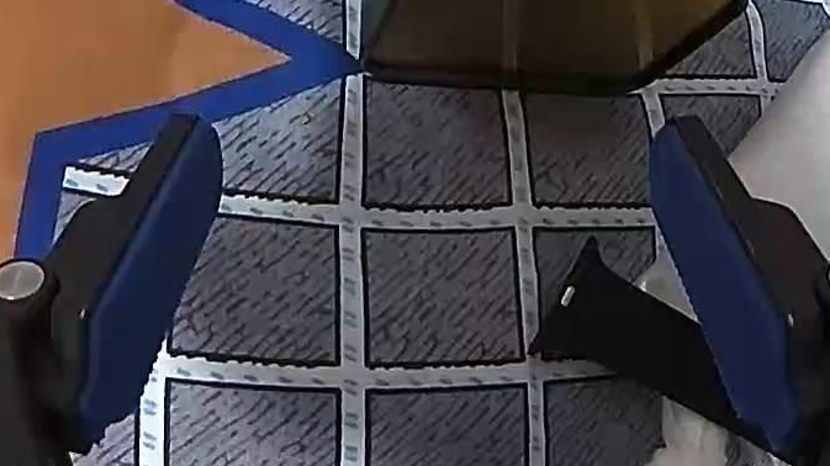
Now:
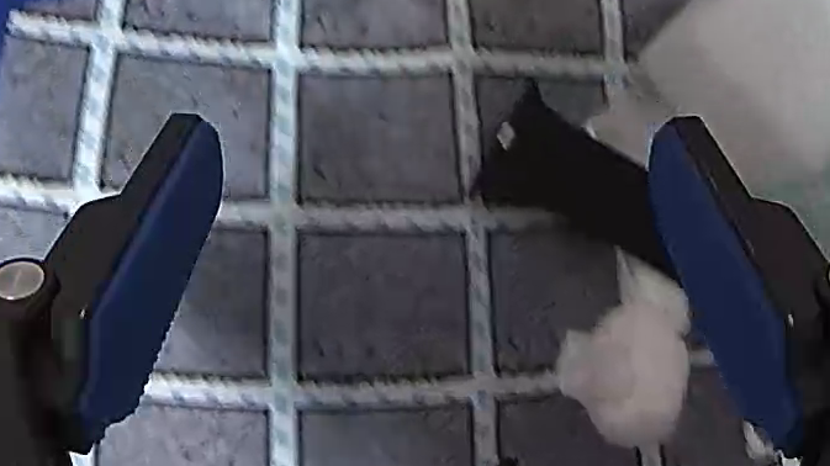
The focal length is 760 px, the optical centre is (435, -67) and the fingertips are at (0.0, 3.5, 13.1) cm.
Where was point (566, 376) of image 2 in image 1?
out of view
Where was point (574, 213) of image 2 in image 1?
[625, 365]
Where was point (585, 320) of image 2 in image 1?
[633, 463]
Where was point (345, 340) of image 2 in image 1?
out of view
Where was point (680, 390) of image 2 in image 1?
out of view
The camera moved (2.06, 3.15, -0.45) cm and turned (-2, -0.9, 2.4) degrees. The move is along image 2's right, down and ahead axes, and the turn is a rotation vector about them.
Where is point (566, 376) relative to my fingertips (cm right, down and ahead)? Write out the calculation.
Match in image 1: out of view, so can't triangulate
Estimated depth: about 12.9 cm
Right of the camera: about 2.6 cm
Down from the camera: about 8.7 cm
From the fingertips = (right, down, depth) - fingertips = (2.6, 8.7, 12.9) - (0.0, 3.5, 13.1) = (2.6, 5.2, -0.2) cm
Is that point where the fingertips would close? no
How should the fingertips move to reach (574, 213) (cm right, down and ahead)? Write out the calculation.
Match in image 1: (625, 365)
Lens distortion: too large to triangulate
Estimated depth: about 16.0 cm
Right of the camera: about 3.1 cm
Down from the camera: about 6.3 cm
From the fingertips = (right, down, depth) - fingertips = (3.1, 6.3, 16.0) - (0.0, 3.5, 13.1) = (3.1, 2.8, 2.9) cm
Is that point where the fingertips would close? no
